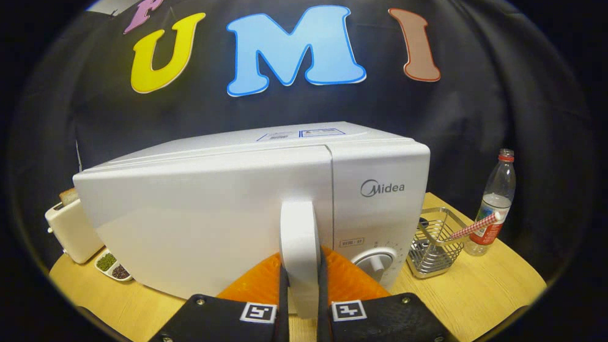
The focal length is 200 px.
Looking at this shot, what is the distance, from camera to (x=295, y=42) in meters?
0.393

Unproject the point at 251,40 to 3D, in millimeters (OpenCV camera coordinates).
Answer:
(-134, -381, 389)

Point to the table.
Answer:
[476,293]

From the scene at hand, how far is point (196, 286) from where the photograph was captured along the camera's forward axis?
0.496ft

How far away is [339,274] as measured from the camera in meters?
0.100

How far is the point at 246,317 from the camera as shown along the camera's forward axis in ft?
0.185

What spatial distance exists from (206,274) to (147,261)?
0.273 feet

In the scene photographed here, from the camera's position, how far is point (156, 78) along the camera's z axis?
40.4 cm

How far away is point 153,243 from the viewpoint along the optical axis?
0.438 ft

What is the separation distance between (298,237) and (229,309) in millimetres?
59

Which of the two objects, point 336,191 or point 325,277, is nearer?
point 325,277

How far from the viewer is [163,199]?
0.391 ft

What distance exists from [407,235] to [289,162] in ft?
0.368

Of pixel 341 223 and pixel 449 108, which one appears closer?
pixel 341 223

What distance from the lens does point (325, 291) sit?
0.084 metres

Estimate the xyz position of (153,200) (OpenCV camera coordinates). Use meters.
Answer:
(-0.115, 0.026, 0.120)

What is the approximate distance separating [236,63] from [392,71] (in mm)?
393

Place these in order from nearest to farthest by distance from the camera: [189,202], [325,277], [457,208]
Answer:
[325,277] < [189,202] < [457,208]

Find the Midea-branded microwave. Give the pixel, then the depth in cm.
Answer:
[249,207], 12.2 cm
